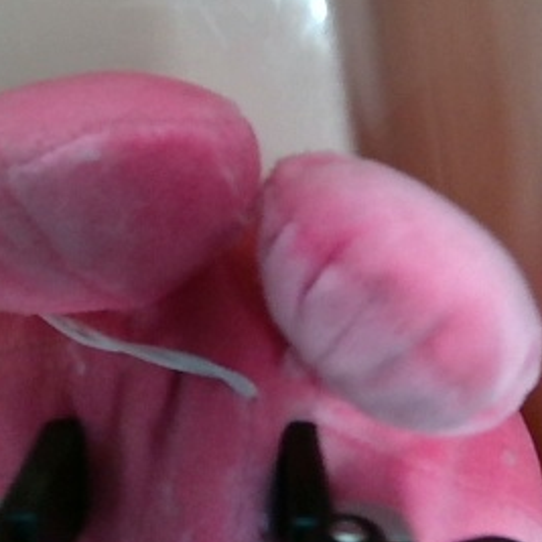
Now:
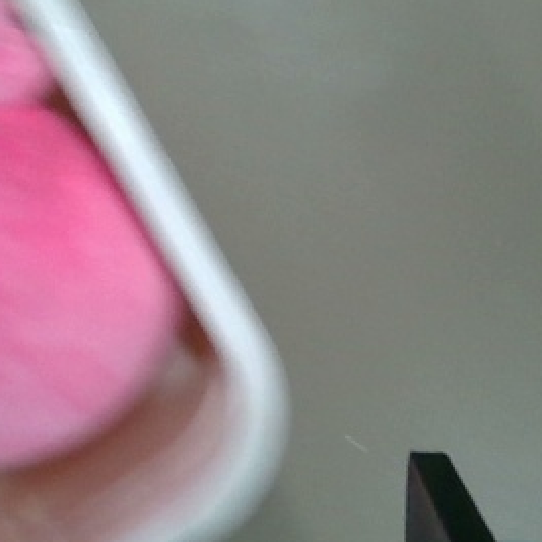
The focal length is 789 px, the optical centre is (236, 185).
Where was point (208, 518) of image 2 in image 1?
out of view
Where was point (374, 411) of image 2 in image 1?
out of view
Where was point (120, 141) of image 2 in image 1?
out of view
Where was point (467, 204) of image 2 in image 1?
out of view
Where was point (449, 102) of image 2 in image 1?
out of view
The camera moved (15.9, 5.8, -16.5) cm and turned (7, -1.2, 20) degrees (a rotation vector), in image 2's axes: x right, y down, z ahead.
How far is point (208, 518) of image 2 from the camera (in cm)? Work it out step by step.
In image 1: out of view, so can't triangulate
Depth by eye ≈ 28.6 cm
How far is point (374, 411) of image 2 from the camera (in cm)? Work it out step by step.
In image 1: out of view, so can't triangulate
Depth by eye ≈ 43.9 cm
